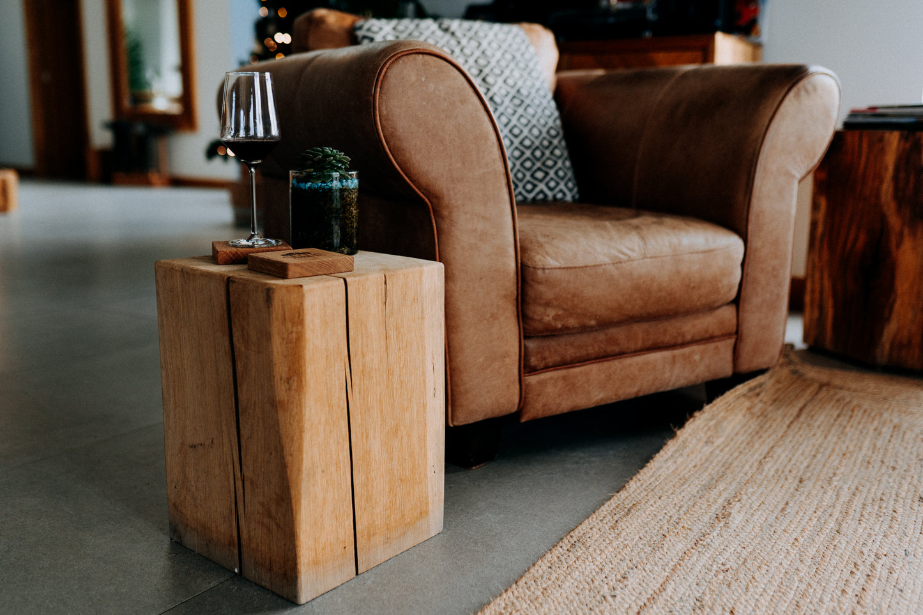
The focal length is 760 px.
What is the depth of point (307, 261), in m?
0.968
